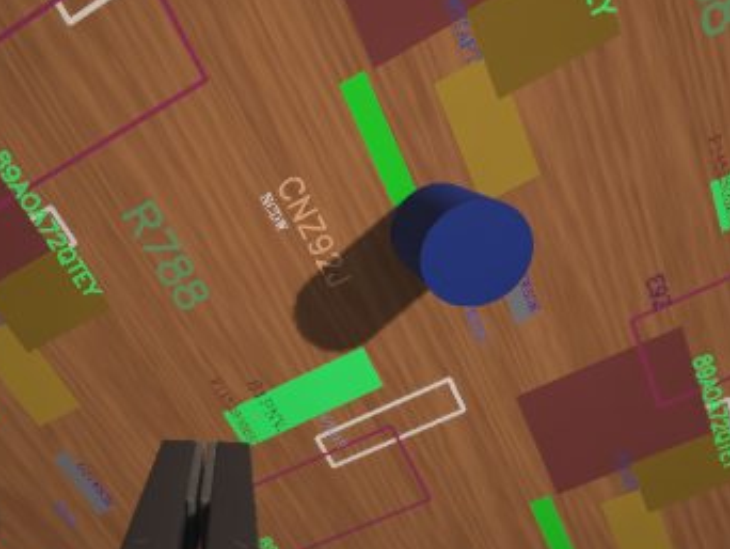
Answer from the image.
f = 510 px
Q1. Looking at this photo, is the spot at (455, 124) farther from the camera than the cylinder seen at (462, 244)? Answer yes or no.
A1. Yes.

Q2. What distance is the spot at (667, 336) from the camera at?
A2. ~24.2 centimeters.

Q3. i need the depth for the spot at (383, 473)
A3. ~23.7 centimeters.

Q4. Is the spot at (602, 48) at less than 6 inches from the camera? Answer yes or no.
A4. No.

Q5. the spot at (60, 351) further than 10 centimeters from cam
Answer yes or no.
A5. Yes.

